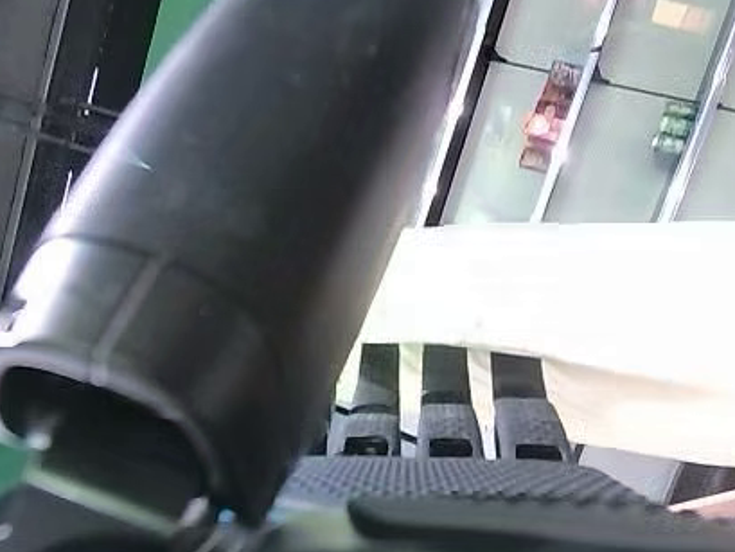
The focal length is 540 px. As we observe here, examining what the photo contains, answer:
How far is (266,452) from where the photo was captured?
0.192 feet

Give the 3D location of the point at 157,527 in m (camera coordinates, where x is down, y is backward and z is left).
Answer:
(0.025, -0.053, 0.020)

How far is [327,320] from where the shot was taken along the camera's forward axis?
2.54 inches

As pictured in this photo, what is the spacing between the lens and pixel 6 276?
10.623 ft

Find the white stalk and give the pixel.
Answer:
(626,320)

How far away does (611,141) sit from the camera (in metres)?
2.040

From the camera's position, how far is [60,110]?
3.266m

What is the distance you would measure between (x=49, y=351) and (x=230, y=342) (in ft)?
0.053

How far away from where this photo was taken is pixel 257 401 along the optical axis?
0.058 meters

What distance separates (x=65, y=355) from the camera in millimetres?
52

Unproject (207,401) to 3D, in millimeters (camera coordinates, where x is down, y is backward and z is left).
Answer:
(13, -54, 16)

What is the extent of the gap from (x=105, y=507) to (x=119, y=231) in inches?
1.07

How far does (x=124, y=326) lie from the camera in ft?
0.173
